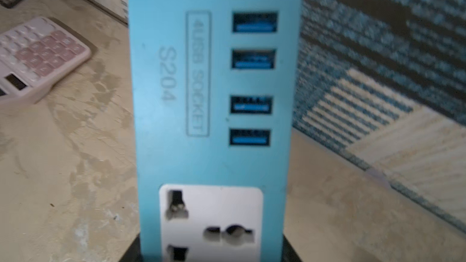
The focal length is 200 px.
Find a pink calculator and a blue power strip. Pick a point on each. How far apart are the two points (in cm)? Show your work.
Pink calculator: pixel (3, 73), depth ≈ 27.0 cm
Blue power strip: pixel (215, 15), depth ≈ 5.4 cm
Offset across the image ≈ 27.6 cm
Depth offset = 27.0 - 5.4 = 21.6 cm
Distance = sqrt(offset across the image^2 + depth offset^2) = sqrt(27.6^2 + 21.6^2) = 35.0 cm
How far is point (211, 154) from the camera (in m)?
0.06
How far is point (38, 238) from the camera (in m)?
0.22
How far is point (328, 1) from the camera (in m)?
0.17
